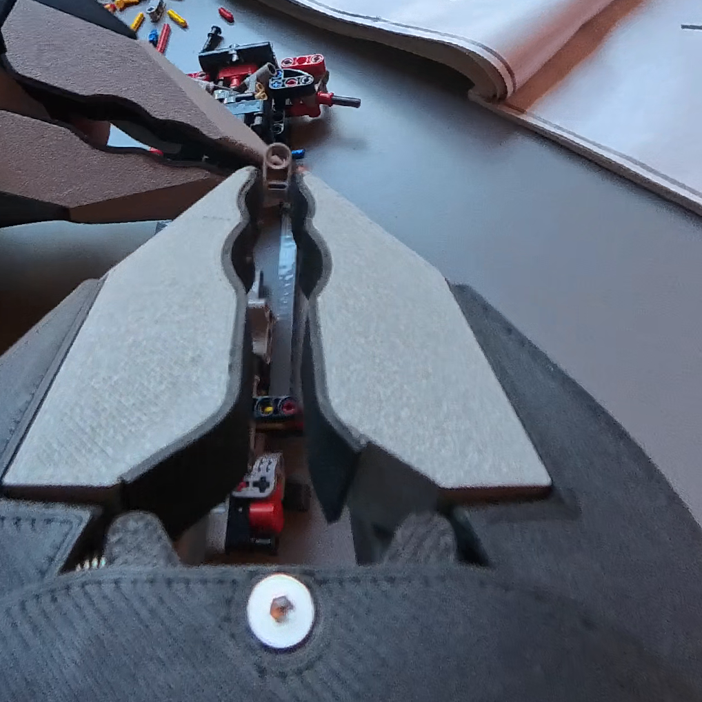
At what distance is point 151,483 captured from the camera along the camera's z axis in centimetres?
6.7

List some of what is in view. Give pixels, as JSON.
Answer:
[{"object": "small grey connector", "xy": [276, 166]}]

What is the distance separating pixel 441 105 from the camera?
27.9cm

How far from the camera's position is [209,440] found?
7.1 centimetres

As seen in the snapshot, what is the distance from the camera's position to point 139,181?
0.505ft

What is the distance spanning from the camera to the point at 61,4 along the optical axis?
0.15 metres

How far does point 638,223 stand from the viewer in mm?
240

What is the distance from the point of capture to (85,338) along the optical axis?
8.1 centimetres

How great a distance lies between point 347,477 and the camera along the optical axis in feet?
0.25

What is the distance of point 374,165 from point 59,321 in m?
0.21

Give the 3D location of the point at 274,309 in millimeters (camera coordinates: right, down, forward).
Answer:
(-35, -19, 241)

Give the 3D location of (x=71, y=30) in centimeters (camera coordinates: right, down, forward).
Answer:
(-8.8, -9.9, 14.8)
